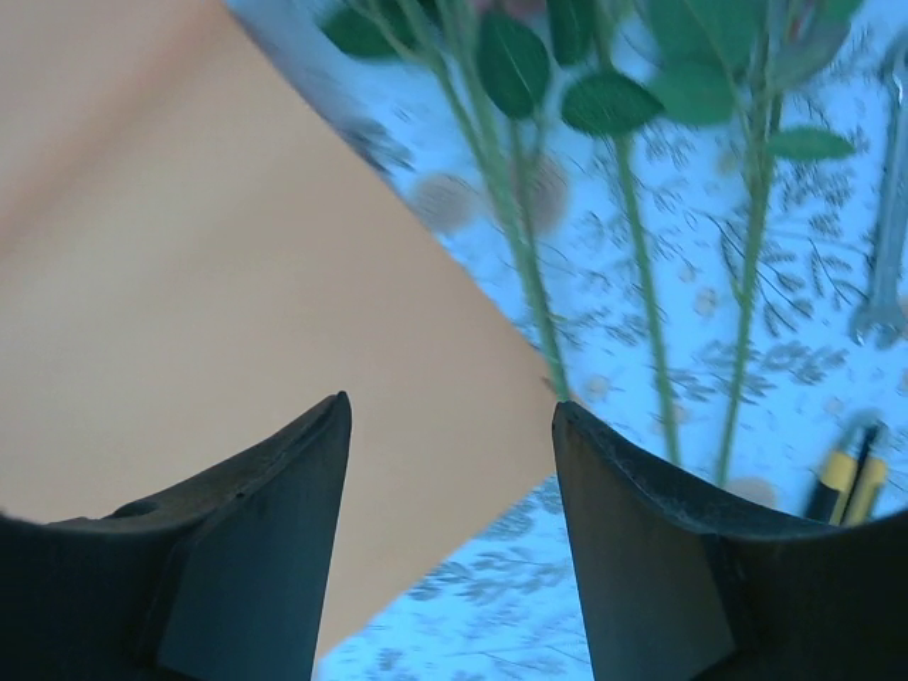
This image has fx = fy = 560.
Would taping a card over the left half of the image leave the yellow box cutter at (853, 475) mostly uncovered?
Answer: yes
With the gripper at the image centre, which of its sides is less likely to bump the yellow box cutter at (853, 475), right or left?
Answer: left
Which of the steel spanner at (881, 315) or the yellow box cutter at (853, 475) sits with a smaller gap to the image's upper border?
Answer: the steel spanner
